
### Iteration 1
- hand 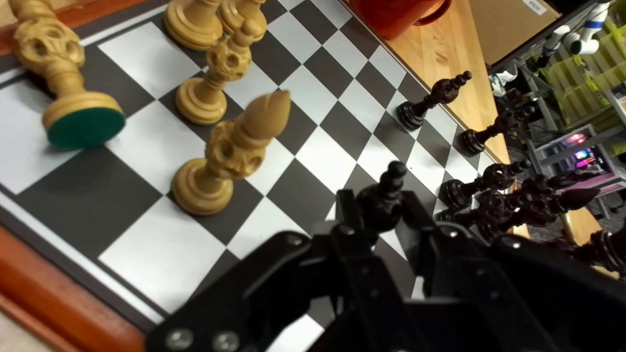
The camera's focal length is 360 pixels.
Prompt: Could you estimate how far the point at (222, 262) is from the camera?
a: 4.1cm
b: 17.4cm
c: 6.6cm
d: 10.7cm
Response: b: 17.4cm

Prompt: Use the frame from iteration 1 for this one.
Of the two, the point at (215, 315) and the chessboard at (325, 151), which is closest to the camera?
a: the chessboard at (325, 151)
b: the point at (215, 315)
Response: b: the point at (215, 315)

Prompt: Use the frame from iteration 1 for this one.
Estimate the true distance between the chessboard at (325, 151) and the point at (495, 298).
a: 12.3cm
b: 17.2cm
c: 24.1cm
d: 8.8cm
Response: b: 17.2cm


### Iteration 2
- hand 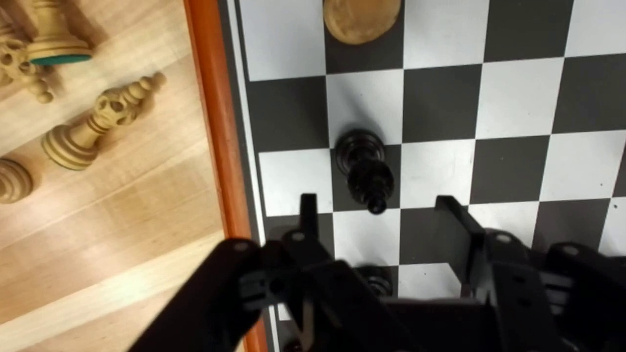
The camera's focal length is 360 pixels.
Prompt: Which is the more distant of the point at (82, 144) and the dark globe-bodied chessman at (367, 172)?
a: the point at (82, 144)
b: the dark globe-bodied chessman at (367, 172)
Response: a: the point at (82, 144)

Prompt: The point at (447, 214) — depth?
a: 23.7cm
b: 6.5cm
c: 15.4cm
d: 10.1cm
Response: c: 15.4cm

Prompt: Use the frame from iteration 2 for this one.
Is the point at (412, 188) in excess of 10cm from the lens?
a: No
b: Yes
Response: b: Yes


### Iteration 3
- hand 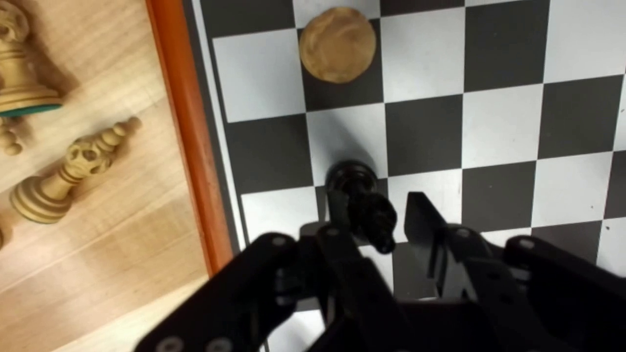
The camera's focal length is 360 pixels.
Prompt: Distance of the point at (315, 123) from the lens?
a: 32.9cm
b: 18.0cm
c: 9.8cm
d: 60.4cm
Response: b: 18.0cm

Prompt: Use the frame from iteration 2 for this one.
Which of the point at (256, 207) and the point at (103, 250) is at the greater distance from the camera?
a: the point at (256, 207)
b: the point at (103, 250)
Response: b: the point at (103, 250)


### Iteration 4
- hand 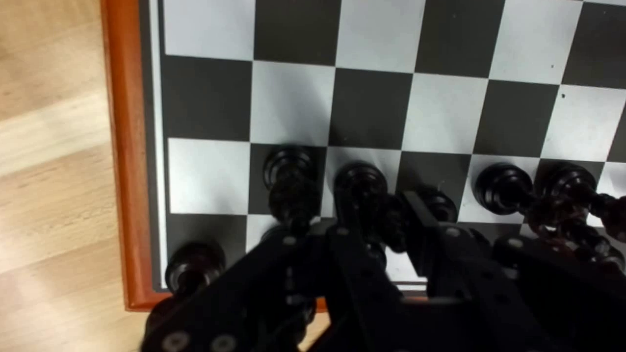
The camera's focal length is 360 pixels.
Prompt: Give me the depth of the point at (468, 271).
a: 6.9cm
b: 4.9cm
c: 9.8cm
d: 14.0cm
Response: c: 9.8cm

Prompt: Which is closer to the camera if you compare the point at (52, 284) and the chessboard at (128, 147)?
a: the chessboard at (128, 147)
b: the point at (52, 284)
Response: a: the chessboard at (128, 147)

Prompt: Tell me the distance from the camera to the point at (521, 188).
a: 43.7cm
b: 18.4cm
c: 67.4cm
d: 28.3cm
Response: b: 18.4cm

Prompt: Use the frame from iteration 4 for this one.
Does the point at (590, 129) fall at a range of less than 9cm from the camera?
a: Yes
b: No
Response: b: No

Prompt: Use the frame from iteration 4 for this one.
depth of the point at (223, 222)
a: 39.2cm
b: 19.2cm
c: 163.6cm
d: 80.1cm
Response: b: 19.2cm

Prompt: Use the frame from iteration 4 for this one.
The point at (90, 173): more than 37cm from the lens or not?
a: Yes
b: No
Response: b: No

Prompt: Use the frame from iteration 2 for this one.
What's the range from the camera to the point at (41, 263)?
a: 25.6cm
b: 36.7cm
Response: a: 25.6cm

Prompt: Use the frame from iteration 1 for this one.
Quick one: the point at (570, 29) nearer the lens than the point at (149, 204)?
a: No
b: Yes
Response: a: No

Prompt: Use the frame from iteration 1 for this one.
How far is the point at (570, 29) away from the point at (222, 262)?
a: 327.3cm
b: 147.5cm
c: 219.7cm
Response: a: 327.3cm

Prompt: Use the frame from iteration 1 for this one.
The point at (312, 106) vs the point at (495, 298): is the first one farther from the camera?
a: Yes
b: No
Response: a: Yes

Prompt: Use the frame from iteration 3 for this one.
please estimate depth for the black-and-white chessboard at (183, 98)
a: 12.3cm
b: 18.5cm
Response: b: 18.5cm

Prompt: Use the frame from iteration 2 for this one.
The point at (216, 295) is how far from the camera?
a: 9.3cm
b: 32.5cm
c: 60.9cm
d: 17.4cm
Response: a: 9.3cm

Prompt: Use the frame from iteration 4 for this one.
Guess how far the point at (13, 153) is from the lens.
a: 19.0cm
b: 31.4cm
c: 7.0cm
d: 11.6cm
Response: a: 19.0cm

